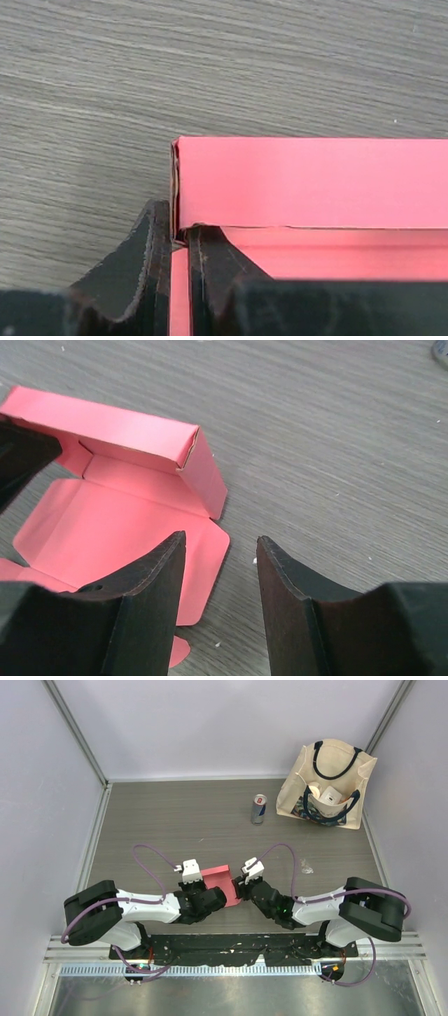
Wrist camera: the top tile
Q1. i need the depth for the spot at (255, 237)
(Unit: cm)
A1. The depth is 18.5 centimeters.

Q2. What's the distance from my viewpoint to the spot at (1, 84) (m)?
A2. I'd estimate 0.190 meters.

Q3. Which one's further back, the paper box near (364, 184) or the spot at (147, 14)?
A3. the spot at (147, 14)

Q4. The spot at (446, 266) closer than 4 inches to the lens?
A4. No

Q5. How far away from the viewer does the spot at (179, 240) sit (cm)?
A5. I'd estimate 11.5 centimeters.

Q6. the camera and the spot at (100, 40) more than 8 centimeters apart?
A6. Yes

